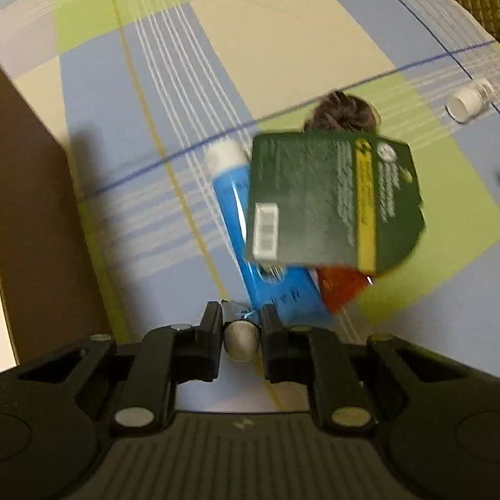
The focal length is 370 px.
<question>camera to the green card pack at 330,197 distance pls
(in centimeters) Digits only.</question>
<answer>20.7</answer>
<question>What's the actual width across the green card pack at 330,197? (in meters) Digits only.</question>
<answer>0.100</answer>
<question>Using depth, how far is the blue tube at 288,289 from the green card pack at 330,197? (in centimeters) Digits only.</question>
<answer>5.7</answer>
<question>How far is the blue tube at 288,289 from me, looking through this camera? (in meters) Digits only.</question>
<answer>0.210</answer>
